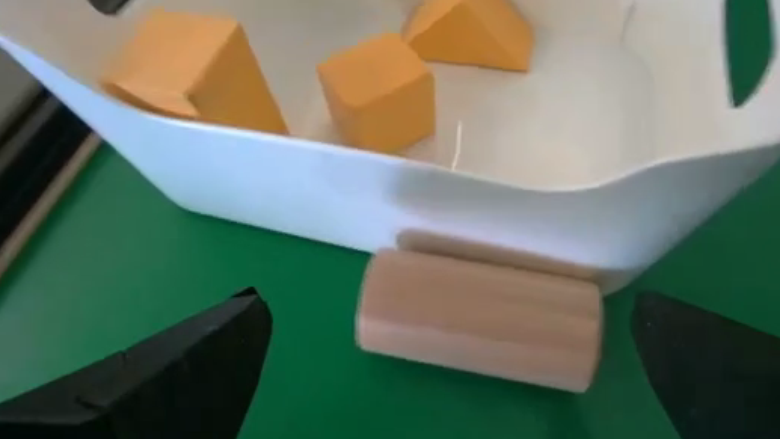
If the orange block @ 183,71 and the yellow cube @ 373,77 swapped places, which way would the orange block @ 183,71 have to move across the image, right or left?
right
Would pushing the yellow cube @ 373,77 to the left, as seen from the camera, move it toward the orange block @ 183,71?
yes
